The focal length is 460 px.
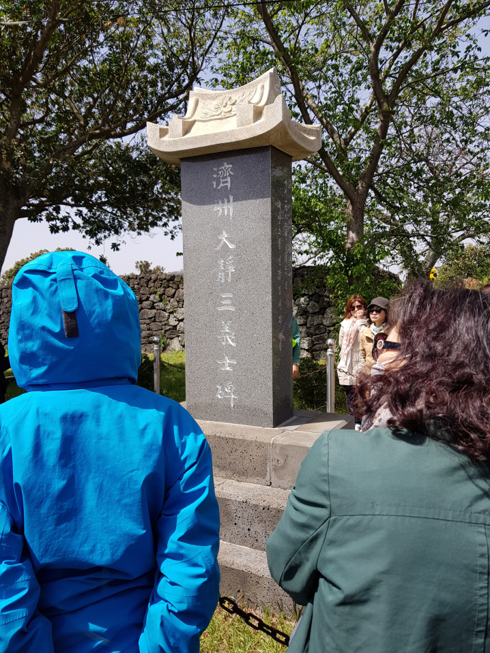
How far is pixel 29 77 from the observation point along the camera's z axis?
27.7 ft

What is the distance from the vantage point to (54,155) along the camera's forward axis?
909cm

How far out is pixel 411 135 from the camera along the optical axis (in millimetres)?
9344

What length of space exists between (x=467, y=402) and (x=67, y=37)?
1036cm

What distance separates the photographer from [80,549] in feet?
3.33

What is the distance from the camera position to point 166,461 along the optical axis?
1.10 metres

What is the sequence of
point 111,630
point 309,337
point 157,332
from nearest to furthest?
point 111,630 < point 309,337 < point 157,332

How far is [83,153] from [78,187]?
2.49ft

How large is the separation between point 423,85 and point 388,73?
987 mm

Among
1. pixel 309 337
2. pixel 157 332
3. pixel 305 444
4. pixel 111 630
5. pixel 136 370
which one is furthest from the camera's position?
pixel 157 332

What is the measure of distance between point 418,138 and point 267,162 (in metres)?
7.51

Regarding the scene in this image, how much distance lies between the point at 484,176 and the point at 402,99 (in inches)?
84.6

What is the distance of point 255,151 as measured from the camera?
3312 mm

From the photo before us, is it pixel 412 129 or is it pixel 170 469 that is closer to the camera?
pixel 170 469

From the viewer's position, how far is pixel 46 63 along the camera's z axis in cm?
861

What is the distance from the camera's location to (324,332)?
11.2m

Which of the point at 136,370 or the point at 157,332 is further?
the point at 157,332

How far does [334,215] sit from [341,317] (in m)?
1.95

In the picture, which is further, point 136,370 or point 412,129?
point 412,129

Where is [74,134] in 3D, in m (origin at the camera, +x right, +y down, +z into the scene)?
(-3.73, -4.19, 10.14)

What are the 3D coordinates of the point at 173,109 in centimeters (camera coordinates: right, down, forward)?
(-151, -455, 972)

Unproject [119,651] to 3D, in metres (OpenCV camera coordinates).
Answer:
(-0.28, 0.71, 1.02)

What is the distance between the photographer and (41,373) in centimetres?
109
